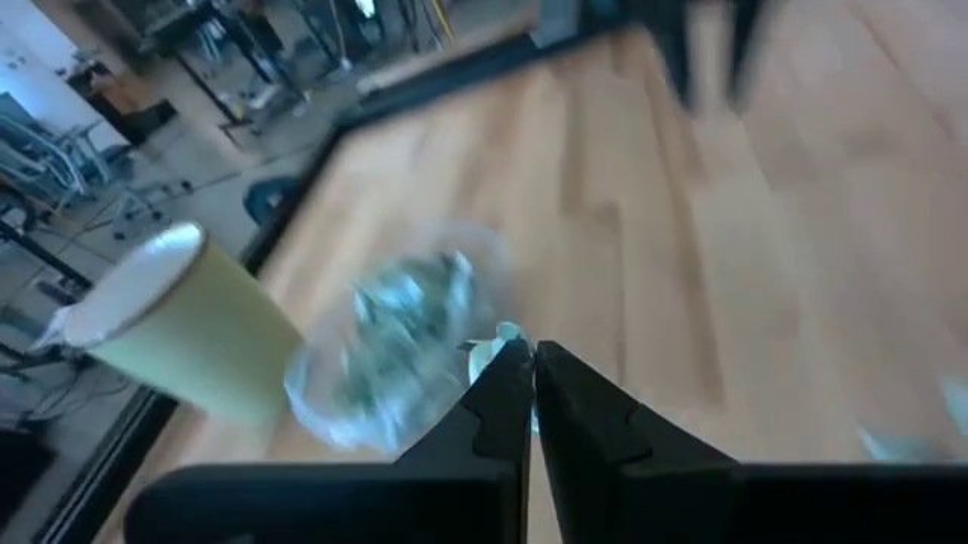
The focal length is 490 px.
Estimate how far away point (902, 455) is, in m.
0.166
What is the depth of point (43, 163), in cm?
349.8
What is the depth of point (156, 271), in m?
0.288
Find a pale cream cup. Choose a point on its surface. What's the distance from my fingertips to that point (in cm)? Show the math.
Where the fingertips would meet: pixel (533, 362), depth ~ 11.0 cm
Pale cream cup: pixel (173, 327), depth ~ 26.9 cm
Ahead = object depth - fingertip depth = 26.9 - 11.0 = 15.9 cm
Right of the fingertips ~ -18.5 cm
Down from the fingertips ~ 0.9 cm
Total distance = sqrt(ahead**2 + right**2 + down**2) = sqrt(15.9**2 + (-18.5)**2 + 0.9**2) = 24.4 cm
